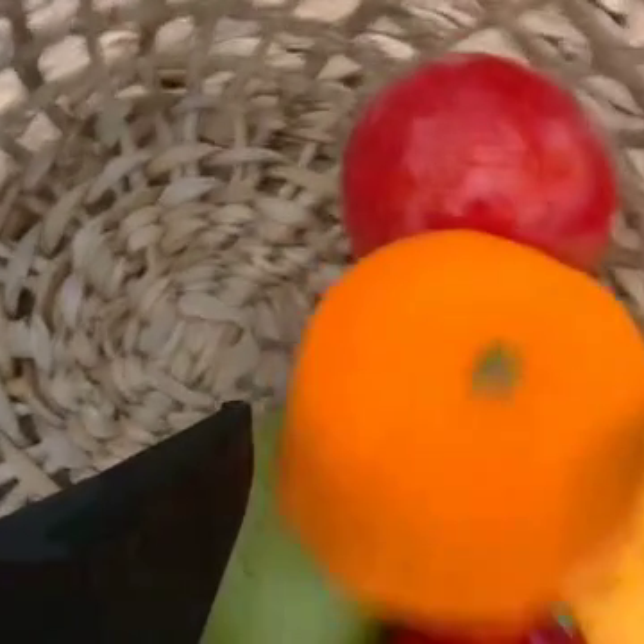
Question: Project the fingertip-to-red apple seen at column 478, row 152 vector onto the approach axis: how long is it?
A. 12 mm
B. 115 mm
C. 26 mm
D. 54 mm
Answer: D

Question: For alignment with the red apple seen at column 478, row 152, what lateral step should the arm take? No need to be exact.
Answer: 7 mm right

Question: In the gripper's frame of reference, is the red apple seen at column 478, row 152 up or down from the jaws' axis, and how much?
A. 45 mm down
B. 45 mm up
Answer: B

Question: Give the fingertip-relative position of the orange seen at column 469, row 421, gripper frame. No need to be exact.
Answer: 0 mm right, 4 mm up and 7 mm back

